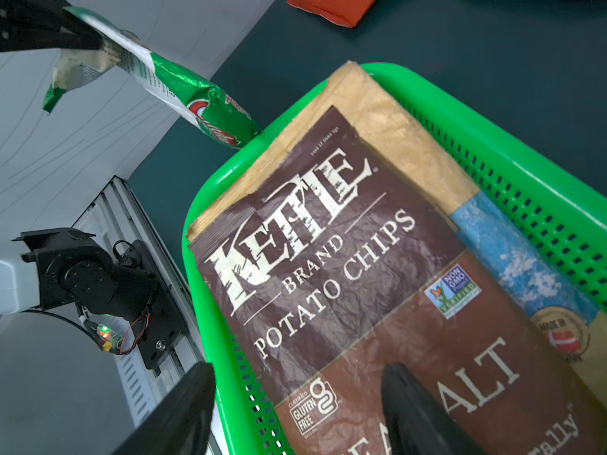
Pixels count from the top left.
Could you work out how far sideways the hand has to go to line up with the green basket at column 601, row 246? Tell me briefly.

172 millimeters to the right, roughly.

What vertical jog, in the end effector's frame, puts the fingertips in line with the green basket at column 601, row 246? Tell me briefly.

Just 13 millimeters up.

